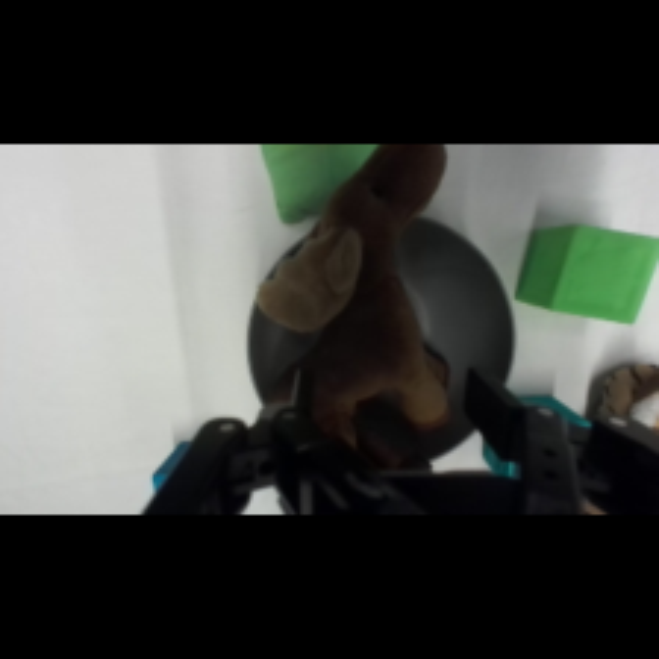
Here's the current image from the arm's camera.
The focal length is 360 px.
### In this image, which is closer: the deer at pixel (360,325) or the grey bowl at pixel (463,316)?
the deer

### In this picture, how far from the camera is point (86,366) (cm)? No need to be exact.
31 centimeters

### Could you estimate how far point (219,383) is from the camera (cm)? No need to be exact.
30 centimeters

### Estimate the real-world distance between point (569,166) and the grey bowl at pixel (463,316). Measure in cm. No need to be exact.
13 centimeters

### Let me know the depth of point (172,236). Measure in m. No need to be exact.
0.28 meters

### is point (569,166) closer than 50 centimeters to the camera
yes

